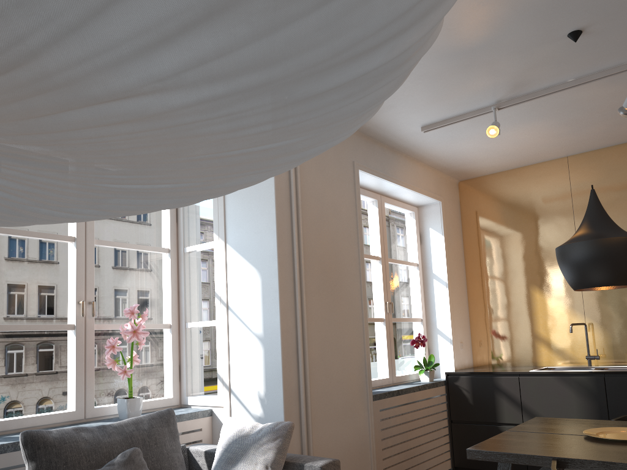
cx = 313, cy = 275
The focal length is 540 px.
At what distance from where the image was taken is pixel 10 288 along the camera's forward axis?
4688 cm

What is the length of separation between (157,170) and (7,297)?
52963 millimetres

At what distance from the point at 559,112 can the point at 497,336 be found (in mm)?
2214

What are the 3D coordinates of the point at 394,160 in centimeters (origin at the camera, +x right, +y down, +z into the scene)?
(69, -97, 458)

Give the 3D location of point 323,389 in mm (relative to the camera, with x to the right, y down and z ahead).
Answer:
(65, 731, 3474)

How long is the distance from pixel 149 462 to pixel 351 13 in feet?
8.63

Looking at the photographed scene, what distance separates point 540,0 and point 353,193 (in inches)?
69.7

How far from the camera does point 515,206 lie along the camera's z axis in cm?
523

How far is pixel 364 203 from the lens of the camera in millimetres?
52990

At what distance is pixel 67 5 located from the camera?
385 mm

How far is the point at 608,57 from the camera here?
125 inches

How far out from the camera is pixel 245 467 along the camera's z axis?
2552 mm

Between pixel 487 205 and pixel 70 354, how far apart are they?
3024 centimetres

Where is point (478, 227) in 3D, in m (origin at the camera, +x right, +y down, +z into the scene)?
(1.66, -0.49, 5.45)

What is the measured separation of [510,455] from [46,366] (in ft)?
167

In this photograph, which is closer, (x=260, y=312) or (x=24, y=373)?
(x=260, y=312)

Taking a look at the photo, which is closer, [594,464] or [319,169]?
[594,464]

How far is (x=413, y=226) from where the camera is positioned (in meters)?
15.3

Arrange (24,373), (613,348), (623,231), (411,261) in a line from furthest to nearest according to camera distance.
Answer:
(24,373) → (411,261) → (613,348) → (623,231)

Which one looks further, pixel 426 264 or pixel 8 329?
pixel 426 264

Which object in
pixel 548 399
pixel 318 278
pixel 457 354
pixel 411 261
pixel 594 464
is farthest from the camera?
pixel 411 261

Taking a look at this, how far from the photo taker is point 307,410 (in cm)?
329

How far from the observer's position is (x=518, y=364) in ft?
16.8
